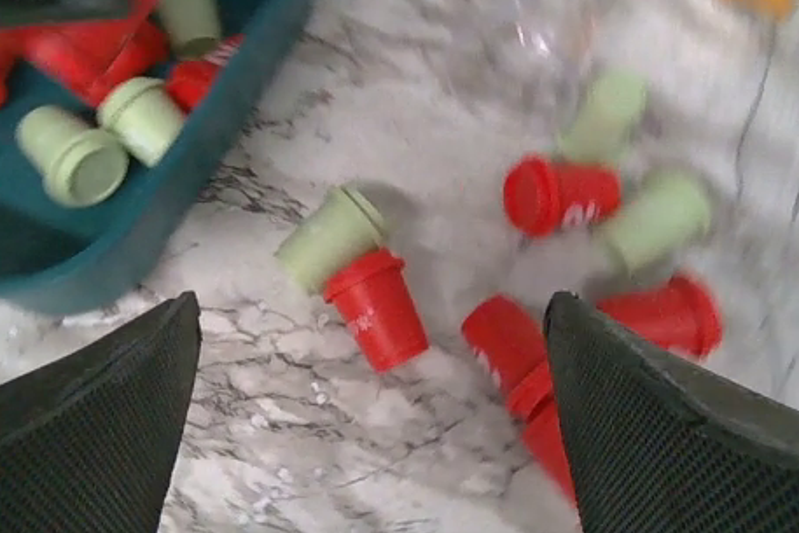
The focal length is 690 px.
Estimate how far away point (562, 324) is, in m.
0.136
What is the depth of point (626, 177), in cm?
32.8
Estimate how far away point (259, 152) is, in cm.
32.6
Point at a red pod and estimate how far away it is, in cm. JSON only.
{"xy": [548, 194], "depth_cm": 28.5}
